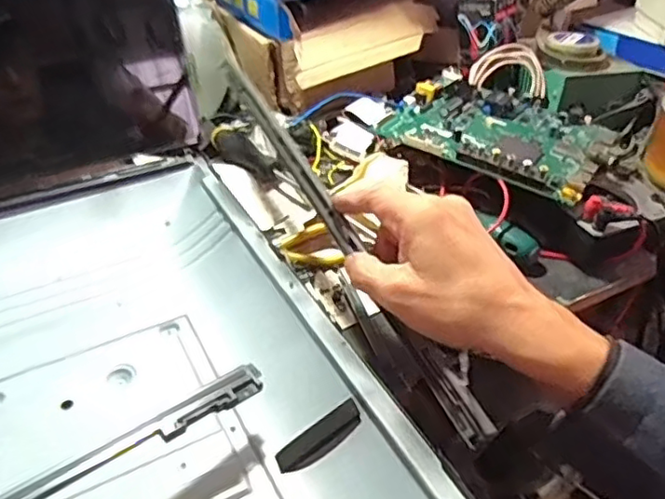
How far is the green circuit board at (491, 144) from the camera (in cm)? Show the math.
Endpoints: (376, 128), (637, 148)
True span: about 25.3 cm
Apparent span = sqrt((637 - 376)^2 + (148 - 128)^2) = 262 px
Focal length: about 620 px
Distance from the camera = focal length * true span / apparent span = 620 * 25.3 / 262 = 59.9 cm
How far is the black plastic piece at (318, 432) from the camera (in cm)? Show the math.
Endpoints: (279, 468), (359, 409)
True span: about 5.7 cm
Apparent span = sqrt((359 - 279)^2 + (468 - 409)^2) = 99 px
Distance from the camera = focal length * true span / apparent span = 620 * 5.7 / 99 = 35.7 cm
